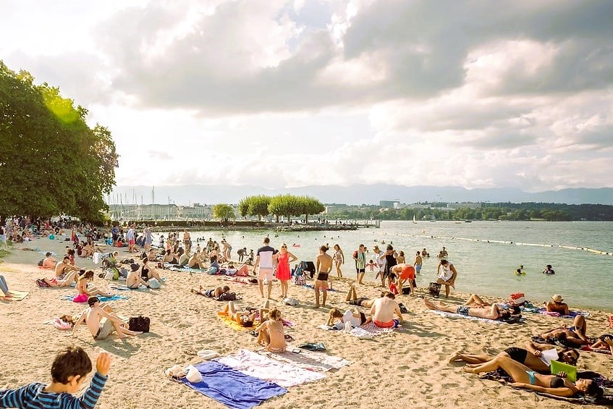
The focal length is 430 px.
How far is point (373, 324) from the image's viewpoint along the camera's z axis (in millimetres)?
10242

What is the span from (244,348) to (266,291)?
6.70 meters

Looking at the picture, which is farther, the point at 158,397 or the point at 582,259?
the point at 582,259

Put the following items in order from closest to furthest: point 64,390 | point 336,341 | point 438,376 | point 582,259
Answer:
point 64,390 → point 438,376 → point 336,341 → point 582,259

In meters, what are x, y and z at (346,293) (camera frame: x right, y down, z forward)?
(1.42, 3.17, 15.23)

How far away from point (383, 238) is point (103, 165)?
43720mm

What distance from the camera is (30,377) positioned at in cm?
643

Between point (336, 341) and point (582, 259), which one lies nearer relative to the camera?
point (336, 341)

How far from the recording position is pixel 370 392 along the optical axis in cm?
652

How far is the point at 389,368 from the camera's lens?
760 cm

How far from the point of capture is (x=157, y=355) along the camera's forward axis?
7785 mm

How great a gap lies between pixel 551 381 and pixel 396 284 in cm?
862

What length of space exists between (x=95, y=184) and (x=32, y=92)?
807 centimetres

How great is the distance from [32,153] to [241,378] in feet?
94.6

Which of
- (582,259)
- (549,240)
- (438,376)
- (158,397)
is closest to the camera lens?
(158,397)

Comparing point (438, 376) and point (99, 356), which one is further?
point (438, 376)

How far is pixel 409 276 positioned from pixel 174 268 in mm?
11262

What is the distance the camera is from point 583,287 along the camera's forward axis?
21516 mm

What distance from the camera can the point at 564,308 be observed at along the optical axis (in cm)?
1280

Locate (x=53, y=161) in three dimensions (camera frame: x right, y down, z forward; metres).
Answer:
(-17.21, -2.91, 29.17)

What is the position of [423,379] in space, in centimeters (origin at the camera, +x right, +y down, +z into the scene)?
(193, 290, 708)

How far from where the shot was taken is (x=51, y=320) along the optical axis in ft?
31.4

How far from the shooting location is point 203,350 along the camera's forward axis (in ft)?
26.8
